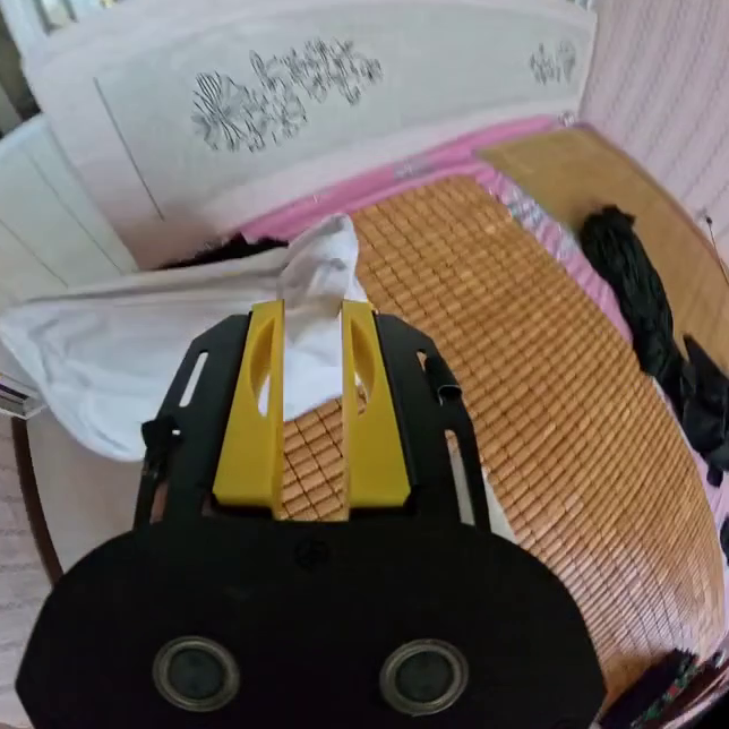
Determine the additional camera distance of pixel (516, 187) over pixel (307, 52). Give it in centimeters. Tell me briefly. How much farther pixel (516, 187) is than pixel (307, 52) from the camera: 39.8 centimetres.
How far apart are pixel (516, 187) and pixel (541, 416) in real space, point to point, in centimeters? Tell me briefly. Pixel (516, 187) and pixel (541, 416) sit about 67.9 centimetres from each other.
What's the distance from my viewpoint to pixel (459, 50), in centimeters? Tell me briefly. From the lens, pixel (459, 50) is about 57.2 centimetres away.
